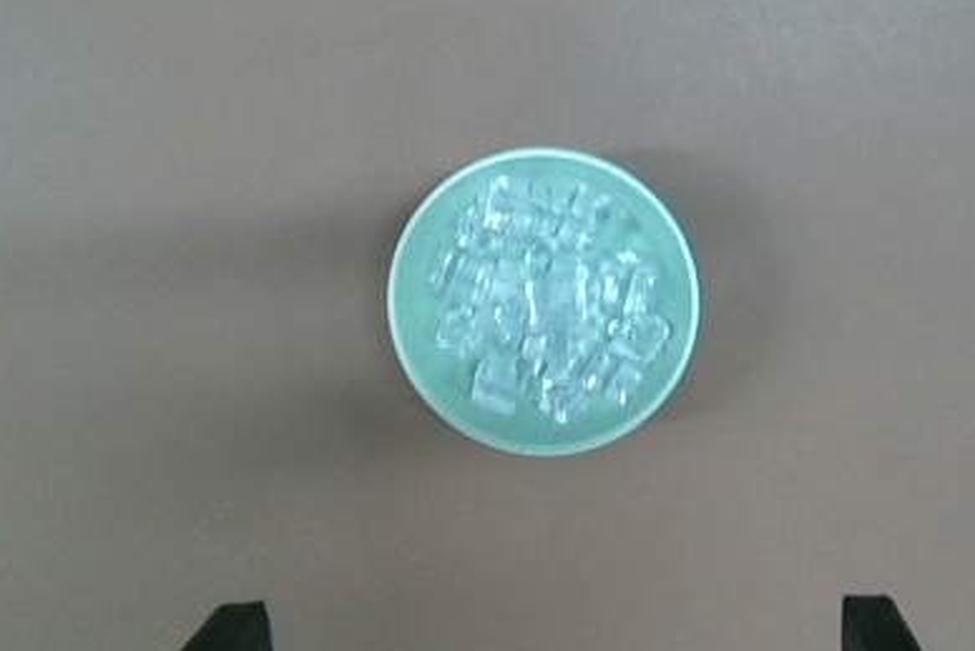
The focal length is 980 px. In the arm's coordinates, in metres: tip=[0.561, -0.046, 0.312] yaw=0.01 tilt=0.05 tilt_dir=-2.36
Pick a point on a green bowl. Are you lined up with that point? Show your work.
Green bowl: at (523, 433)
Where the gripper would land: (613, 298)
Offset right in the picture: about -0.042 m
Offset up in the picture: about -0.059 m
Picture right, in the arm's axes = (cos(yaw), sin(yaw)) = (cos(0.01), sin(0.01)) = (1.000, 0.010)
Picture up, in the arm's axes = (-sin(yaw), cos(yaw)) = (-0.010, 1.000)
Move = offset right * picture right + offset up * picture up = -0.042 * (1.000, 0.010) + (-0.059) * (-0.010, 1.000) = (-0.041, -0.059) m
Target = tip + move = (0.561, -0.046) + (-0.041, -0.059) = (0.520, -0.105) m
Distance to move = sqrt((-0.041)^2 + (-0.059)^2) = 0.072 m
Lined up (within 0.02 m)? 0.072 >= 0.02, so no
